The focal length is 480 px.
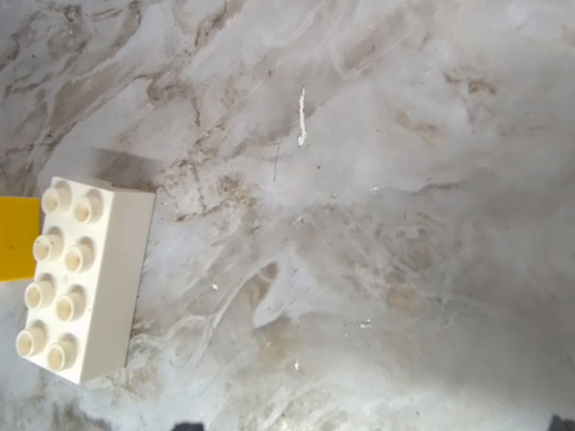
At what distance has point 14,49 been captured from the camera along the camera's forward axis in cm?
24.3

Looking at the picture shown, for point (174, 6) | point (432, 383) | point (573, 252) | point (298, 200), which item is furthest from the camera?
point (174, 6)

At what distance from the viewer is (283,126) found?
167 millimetres

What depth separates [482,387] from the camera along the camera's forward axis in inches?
5.18

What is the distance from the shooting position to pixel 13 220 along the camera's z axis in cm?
21.8

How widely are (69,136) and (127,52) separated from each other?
4.3cm

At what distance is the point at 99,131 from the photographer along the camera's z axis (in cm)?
21.3

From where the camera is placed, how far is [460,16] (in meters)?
0.134

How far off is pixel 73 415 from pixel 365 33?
0.180 m

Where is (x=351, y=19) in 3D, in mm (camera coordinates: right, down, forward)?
(22, -61, 154)

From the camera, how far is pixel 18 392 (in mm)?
235

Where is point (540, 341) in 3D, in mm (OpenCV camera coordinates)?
(70, 32, 123)

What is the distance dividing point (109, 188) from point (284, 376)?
0.089 meters

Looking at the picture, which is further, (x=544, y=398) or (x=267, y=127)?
(x=267, y=127)

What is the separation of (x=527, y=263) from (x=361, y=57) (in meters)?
0.079

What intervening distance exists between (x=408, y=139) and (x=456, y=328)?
5.5cm

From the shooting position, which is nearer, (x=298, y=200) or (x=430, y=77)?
(x=430, y=77)

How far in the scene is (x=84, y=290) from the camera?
0.188 m

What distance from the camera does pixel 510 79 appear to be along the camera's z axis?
0.416 ft

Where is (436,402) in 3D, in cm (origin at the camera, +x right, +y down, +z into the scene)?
(4.5, 5.1, 13.9)

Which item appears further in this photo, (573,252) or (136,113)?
(136,113)

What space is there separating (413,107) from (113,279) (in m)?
0.122

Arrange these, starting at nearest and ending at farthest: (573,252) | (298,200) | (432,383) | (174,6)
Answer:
(573,252) < (432,383) < (298,200) < (174,6)
